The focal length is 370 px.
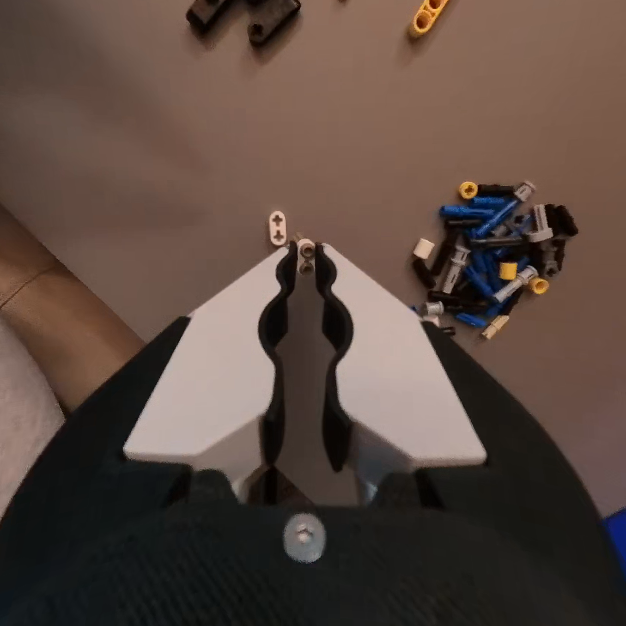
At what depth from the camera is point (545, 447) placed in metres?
0.069

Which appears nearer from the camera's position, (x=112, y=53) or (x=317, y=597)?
(x=317, y=597)

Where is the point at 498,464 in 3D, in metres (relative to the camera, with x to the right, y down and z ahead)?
(0.031, 0.025, 0.066)

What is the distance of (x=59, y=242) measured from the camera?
0.169 metres

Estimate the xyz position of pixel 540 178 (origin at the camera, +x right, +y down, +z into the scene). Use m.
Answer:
(0.107, -0.065, 0.172)

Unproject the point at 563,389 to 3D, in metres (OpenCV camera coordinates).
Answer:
(0.145, 0.042, 0.224)

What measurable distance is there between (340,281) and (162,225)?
0.104 meters

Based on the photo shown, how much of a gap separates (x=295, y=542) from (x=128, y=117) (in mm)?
167

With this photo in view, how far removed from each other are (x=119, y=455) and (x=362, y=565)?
4.3 cm

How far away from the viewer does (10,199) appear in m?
0.160

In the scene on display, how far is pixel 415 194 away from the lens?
0.172 m

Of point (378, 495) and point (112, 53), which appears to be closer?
point (378, 495)

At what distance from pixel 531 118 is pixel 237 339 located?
165 mm

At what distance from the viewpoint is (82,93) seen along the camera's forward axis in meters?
0.145

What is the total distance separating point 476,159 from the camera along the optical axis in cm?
16.7

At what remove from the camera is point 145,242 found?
6.77 inches

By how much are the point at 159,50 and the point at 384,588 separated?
0.595 feet

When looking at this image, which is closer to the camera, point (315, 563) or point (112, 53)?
point (315, 563)

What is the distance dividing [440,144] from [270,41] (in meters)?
0.085

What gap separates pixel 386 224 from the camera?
0.580 ft

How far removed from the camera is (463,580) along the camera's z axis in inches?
1.96
